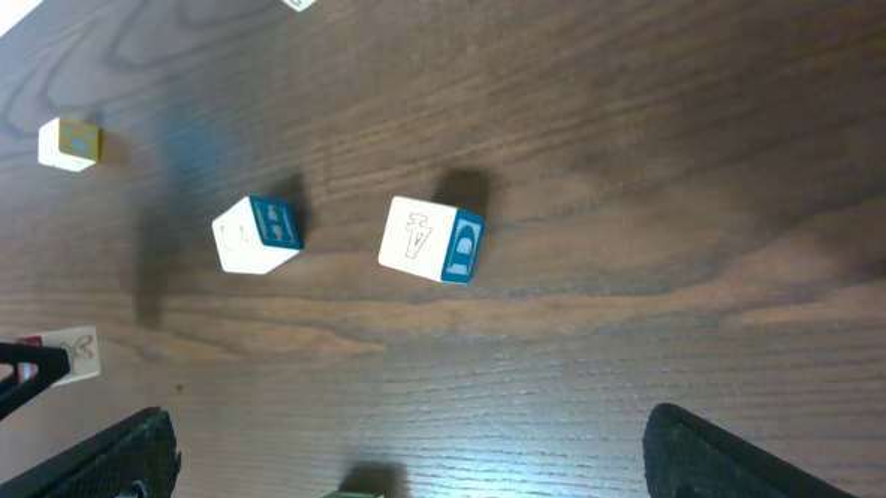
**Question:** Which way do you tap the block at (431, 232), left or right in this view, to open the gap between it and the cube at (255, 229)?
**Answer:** Right.

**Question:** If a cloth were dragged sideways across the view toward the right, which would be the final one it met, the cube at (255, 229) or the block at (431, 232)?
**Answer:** The block.

